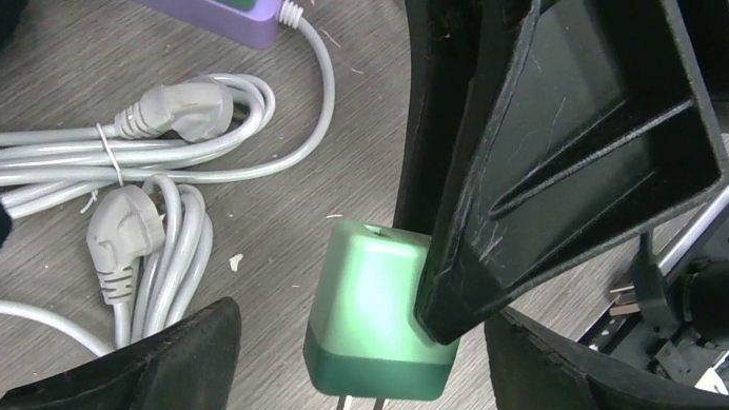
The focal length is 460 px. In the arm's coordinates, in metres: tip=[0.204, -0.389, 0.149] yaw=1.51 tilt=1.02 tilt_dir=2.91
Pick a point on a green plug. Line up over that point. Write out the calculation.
Green plug: at (373, 357)
Going straight down, the gripper lands at: (360, 310)
Error right in the image ≈ -0.003 m
Error up in the image ≈ -0.013 m
Image right, in the arm's axes = (cos(yaw), sin(yaw)) = (cos(1.51), sin(1.51)) = (0.061, 0.998)
Image up, in the arm's axes = (-sin(yaw), cos(yaw)) = (-0.998, 0.061)
Move = error right × image right + error up × image up = -0.003 × (0.061, 0.998) + (-0.013) × (-0.998, 0.061) = (0.013, -0.004) m
Goal = tip + move = (0.204, -0.389) + (0.013, -0.004) = (0.217, -0.393) m
Length of the move = √(0.013² + (-0.004)²) = 0.014 m
Lined up before moving (within 0.02 m)? 0.014 < 0.02, so yes
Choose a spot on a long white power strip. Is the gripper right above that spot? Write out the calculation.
Long white power strip: at (150, 234)
Going straight down, the gripper lands at: (360, 310)
Error right in the image ≈ -0.080 m
Error up in the image ≈ 0.036 m
Image right, in the arm's axes = (cos(yaw), sin(yaw)) = (cos(1.51), sin(1.51)) = (0.061, 0.998)
Image up, in the arm's axes = (-sin(yaw), cos(yaw)) = (-0.998, 0.061)
Move = error right × image right + error up × image up = -0.080 × (0.061, 0.998) + 0.036 × (-0.998, 0.061) = (-0.041, -0.078) m
Goal = tip + move = (0.204, -0.389) + (-0.041, -0.078) = (0.163, -0.467) m
Length of the move = √((-0.041)² + (-0.078)²) = 0.088 m
Lined up (within 0.02 m)? 0.088 ≥ 0.02, so no
